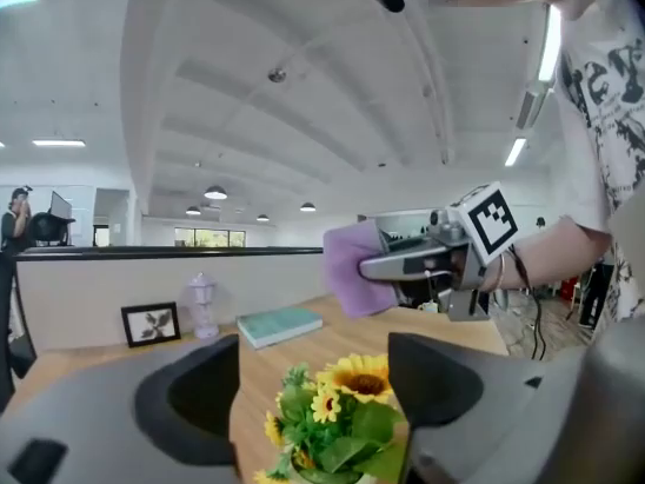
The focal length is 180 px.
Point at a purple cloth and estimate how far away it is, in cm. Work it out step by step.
Position in the image: (351, 244)
Opposite edges: (344, 227), (368, 315)
Size in the image = sqrt((368 - 344)^2 + (315 - 227)^2) = 91 px
True size: about 11.7 cm
Distance from the camera = focal length * true size / size in the image = 180 * 11.7 / 91 = 23.1 cm
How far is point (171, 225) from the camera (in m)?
4.85
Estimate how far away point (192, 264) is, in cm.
47.8
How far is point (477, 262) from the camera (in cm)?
13.9
